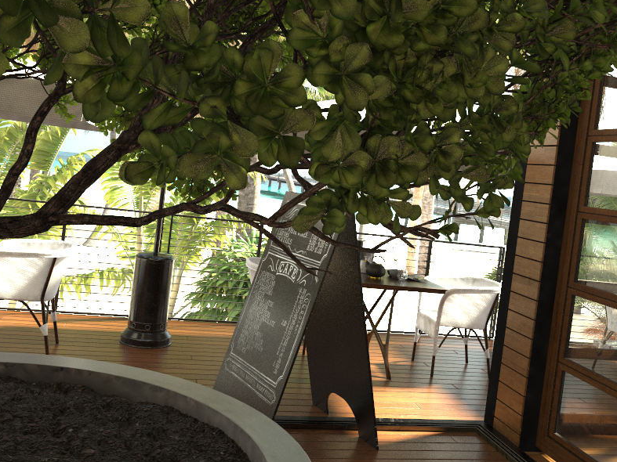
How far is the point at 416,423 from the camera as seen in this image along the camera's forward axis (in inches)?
175

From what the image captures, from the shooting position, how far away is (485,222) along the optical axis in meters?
50.9

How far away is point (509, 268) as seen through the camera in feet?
14.7

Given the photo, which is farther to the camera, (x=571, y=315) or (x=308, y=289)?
(x=571, y=315)

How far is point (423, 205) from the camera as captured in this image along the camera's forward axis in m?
24.1

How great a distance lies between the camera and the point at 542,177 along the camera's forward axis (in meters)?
4.19

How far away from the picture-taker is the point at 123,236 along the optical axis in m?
13.2

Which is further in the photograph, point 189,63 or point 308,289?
point 308,289

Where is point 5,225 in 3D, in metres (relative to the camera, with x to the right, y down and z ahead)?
(-0.55, -0.01, 1.30)

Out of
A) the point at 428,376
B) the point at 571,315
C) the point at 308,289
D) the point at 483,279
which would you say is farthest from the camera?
the point at 483,279

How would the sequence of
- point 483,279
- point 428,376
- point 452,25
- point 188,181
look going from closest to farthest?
point 452,25, point 188,181, point 428,376, point 483,279

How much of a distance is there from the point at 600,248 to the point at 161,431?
9.33ft

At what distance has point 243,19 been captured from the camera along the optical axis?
7.91 ft

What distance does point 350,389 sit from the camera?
417 centimetres

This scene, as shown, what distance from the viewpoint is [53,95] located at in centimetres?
133

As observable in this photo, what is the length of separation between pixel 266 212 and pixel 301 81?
60.8 m

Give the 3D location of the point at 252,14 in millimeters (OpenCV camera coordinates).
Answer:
(-120, -462, 1466)

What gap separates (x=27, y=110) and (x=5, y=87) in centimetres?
17

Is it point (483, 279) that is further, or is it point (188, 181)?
point (483, 279)

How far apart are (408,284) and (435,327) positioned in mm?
495

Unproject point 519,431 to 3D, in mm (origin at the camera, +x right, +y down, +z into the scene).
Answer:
(1276, 1210, 4214)

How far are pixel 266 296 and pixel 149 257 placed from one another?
1.75 metres

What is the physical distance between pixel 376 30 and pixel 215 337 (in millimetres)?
5851
